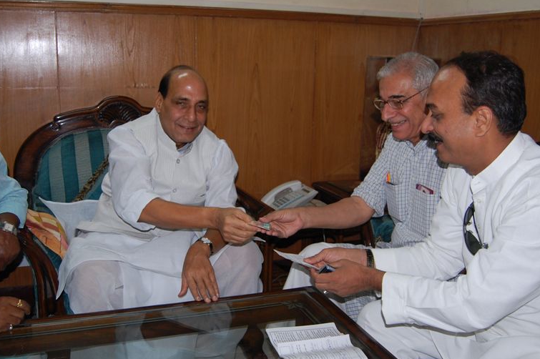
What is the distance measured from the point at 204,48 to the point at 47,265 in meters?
1.90

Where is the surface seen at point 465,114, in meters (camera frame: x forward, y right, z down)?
(1.79, 0.66, -0.22)

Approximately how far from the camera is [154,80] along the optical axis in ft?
11.0

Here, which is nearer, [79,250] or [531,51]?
[79,250]

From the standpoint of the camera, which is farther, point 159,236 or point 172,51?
point 172,51

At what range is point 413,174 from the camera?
2594 millimetres

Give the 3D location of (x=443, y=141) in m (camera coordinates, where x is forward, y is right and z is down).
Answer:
(1.87, 0.62, -0.14)

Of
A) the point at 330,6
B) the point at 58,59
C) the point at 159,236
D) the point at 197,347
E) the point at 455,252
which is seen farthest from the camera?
the point at 330,6

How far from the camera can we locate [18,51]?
3.06 metres

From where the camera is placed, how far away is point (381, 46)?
3.99 meters

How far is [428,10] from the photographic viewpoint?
13.2 ft

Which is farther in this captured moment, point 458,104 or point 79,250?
point 79,250

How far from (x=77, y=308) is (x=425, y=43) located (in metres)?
3.19

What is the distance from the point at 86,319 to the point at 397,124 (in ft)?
5.27

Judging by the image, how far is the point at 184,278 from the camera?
2308 millimetres

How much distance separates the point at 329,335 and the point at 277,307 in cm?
32

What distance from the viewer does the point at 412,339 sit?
2048 millimetres

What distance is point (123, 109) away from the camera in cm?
310

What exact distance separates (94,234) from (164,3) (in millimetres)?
1627

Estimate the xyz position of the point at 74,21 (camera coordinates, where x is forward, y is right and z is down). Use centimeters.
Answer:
(314, -122, -99)

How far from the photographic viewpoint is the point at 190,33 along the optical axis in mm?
3414

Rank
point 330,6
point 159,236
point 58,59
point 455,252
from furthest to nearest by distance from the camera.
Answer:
point 330,6 > point 58,59 > point 159,236 > point 455,252

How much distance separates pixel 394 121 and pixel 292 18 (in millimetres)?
1540
